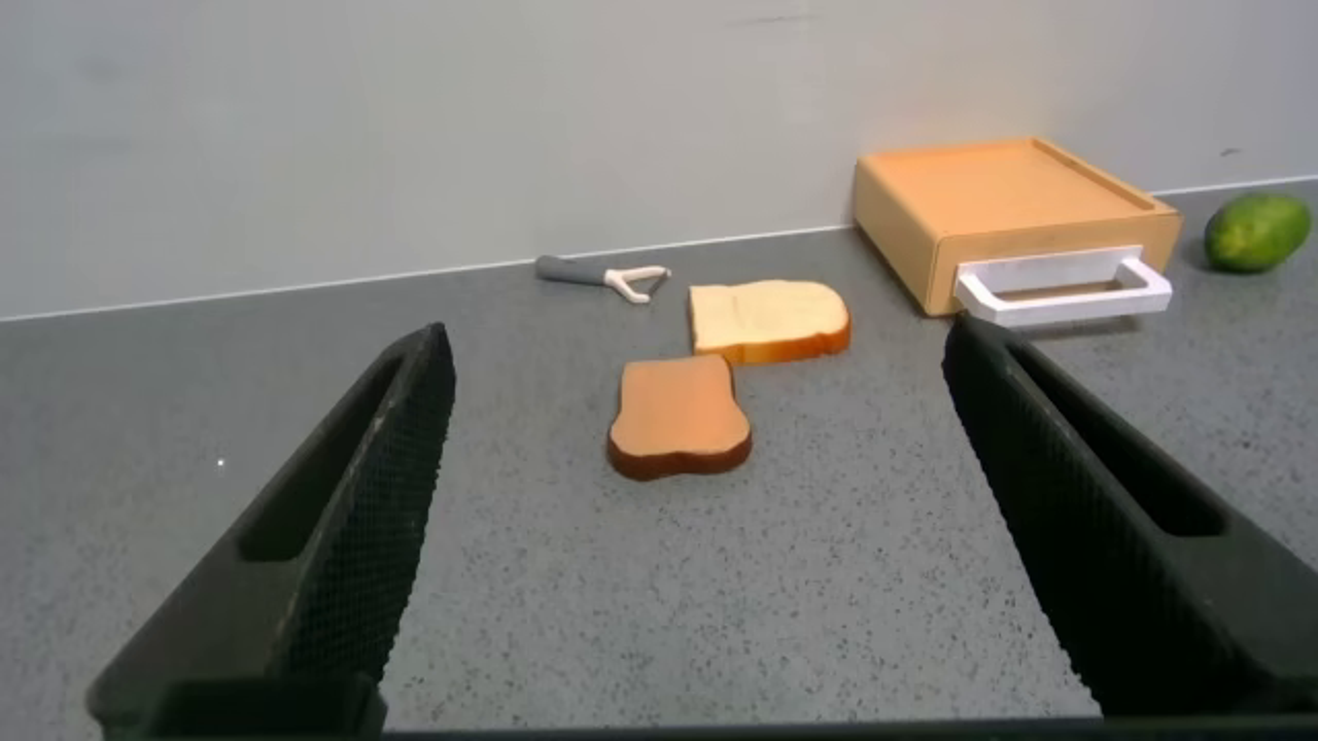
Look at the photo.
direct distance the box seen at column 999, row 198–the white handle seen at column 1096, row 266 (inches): 4
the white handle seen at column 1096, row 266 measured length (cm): 15
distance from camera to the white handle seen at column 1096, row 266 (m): 0.54
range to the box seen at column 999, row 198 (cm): 59
